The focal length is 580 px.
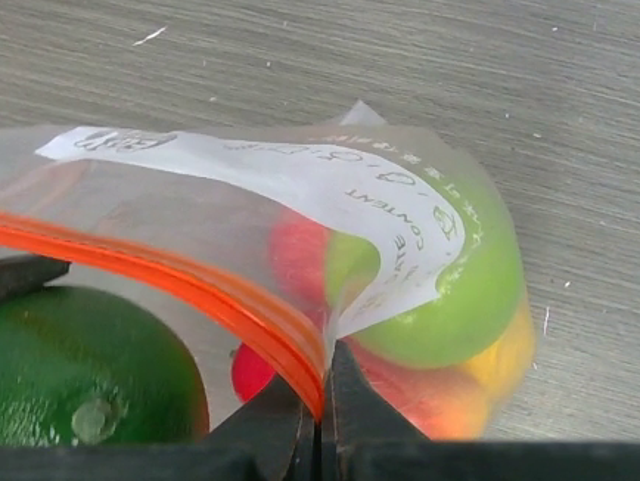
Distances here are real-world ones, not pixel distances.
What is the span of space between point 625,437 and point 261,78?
31.2cm

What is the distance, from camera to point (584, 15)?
1.141 feet

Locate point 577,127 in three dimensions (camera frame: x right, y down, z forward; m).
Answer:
(0.152, -0.067, 0.345)

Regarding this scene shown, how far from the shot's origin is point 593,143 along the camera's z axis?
34.3 cm

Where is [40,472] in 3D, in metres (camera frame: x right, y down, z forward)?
(-0.016, 0.013, 0.033)

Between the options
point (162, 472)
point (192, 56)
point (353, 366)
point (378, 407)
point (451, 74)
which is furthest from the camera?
point (192, 56)

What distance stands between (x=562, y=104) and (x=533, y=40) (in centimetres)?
4.2

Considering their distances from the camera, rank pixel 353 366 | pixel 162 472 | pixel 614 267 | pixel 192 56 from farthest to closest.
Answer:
pixel 192 56
pixel 614 267
pixel 353 366
pixel 162 472

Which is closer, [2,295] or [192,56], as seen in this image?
[2,295]

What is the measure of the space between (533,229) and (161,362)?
0.278m

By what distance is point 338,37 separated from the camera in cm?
37.0

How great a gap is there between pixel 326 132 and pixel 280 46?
0.063 metres

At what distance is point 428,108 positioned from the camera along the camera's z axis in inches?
14.14

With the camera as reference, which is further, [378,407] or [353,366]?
[353,366]

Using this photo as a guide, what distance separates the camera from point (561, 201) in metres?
0.344

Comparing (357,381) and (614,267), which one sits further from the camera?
(614,267)

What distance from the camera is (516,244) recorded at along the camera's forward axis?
1.131ft

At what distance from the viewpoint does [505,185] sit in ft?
1.146

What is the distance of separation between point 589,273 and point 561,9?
0.158 m

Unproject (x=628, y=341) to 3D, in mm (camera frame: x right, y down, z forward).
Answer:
(182, 59, 333)

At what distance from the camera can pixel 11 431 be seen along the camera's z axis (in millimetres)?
103

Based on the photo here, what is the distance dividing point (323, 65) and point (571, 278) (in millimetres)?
199

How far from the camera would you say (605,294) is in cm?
33.6
